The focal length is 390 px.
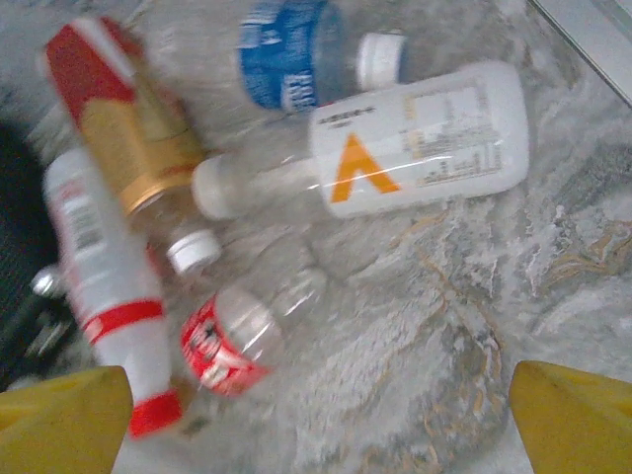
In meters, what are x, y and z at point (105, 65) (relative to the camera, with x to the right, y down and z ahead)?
(-0.138, -0.112, 0.248)

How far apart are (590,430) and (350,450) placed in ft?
0.713

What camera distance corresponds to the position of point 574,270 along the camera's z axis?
0.216 meters

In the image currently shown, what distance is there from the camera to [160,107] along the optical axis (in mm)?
253

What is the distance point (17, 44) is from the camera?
31.4 centimetres

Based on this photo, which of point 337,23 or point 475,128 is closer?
point 475,128

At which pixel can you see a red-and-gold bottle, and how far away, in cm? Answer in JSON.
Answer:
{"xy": [128, 109], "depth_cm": 24.3}

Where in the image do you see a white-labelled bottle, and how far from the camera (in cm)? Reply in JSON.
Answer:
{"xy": [415, 139], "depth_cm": 18.0}

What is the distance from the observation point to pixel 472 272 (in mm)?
233

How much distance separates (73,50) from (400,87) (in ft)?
0.707

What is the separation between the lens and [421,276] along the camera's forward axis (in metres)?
0.243

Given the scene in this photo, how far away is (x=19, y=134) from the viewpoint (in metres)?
0.356

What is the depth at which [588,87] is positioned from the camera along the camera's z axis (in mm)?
215

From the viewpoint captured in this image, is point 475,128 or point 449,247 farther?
point 449,247

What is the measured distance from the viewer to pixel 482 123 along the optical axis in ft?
0.561

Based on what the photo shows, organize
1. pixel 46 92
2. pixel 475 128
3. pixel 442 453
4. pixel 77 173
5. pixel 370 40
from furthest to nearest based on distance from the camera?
pixel 46 92 > pixel 77 173 > pixel 442 453 > pixel 370 40 > pixel 475 128

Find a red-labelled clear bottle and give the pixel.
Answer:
(232,341)

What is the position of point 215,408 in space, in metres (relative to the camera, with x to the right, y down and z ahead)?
(-0.077, 0.129, 0.289)

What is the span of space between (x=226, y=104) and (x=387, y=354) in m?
0.214

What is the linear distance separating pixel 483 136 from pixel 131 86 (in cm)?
21.5
